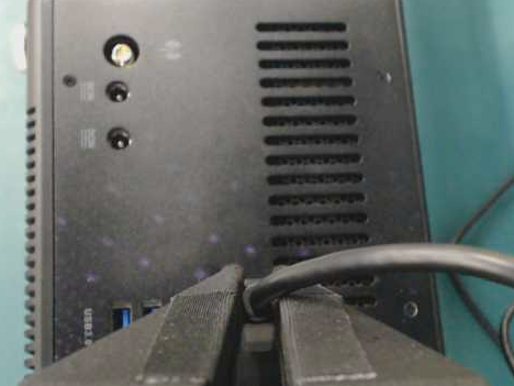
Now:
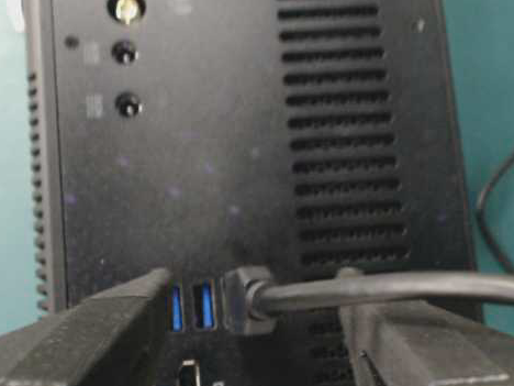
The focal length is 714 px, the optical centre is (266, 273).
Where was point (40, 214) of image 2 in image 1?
[32, 235]
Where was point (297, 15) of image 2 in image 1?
[276, 65]
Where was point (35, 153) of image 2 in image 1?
[31, 180]
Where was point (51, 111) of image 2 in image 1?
[47, 141]
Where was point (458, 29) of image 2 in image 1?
[432, 89]
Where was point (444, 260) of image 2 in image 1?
[406, 289]
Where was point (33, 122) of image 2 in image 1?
[30, 151]
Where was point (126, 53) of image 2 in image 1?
[119, 92]
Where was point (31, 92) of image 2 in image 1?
[29, 124]
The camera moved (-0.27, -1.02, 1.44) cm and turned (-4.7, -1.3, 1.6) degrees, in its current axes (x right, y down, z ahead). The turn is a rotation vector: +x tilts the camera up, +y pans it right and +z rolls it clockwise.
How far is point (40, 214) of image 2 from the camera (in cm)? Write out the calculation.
Match in image 1: (32, 235)
Lens distortion: small
Without the rotation = (32, 235) rotated by (4.7, 1.3, -1.6) degrees = (46, 183)
Parallax in y = 183 - 214 = -31 px
Pixels from centre = 183 - 273 = -90 px
Depth = (focal length * move down - pixels from centre * move ahead) / parallax = (714 * (-1.02) - (-90) * 1.44) / (-31) = (-728.28 - (-129.6)) / (-31) = -598.68 / (-31) = 19.3 cm
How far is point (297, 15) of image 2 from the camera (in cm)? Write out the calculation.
Match in image 1: (276, 65)
Lens distortion: small
Without the rotation = (276, 65) rotated by (4.7, 1.3, -1.6) degrees = (286, -1)
Parallax in y = -1 - 15 = -16 px
Pixels from centre = -1 - 273 = -274 px
Depth = (focal length * move down - pixels from centre * move ahead) / parallax = (714 * (-1.02) - (-274) * 1.44) / (-16) = (-728.28 - (-394.56)) / (-16) = -333.72 / (-16) = 20.9 cm
